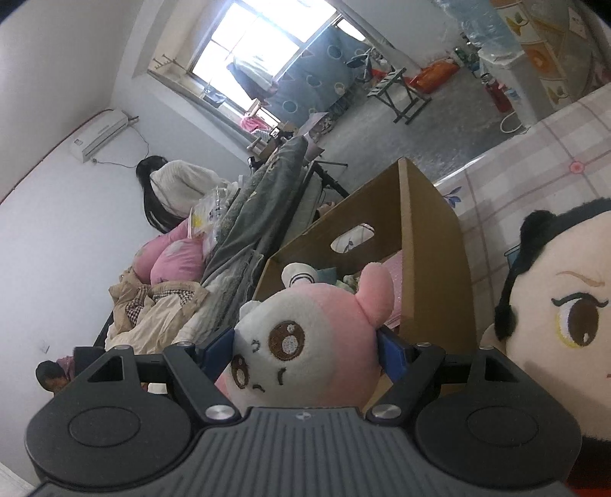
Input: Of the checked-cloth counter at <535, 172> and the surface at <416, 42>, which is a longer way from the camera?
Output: the surface at <416, 42>
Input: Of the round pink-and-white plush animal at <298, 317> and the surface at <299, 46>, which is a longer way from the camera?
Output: the surface at <299, 46>
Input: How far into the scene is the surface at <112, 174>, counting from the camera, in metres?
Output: 2.477 metres
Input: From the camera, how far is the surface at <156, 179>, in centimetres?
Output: 115.1 centimetres
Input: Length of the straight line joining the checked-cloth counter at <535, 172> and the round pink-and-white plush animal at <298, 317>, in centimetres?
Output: 31.2 centimetres
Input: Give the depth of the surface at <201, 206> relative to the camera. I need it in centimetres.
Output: 108.0 centimetres
